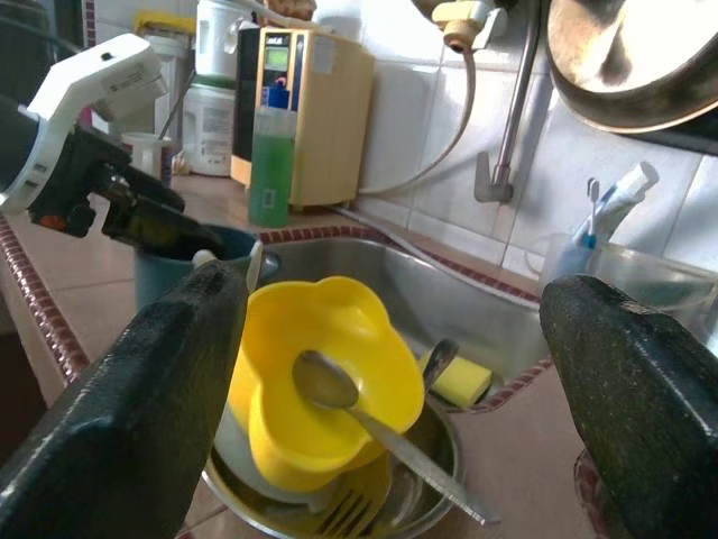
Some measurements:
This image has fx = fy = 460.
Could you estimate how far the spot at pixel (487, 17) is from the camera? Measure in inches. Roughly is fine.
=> It's about 18in away.
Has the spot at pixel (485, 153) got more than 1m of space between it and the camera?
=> nope
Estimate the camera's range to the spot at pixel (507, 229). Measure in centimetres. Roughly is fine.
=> 68cm.
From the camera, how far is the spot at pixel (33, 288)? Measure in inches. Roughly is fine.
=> Roughly 16in from the viewpoint.
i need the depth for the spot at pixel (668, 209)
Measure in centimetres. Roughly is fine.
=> Maybe 53cm.
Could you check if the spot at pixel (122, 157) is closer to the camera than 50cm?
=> yep
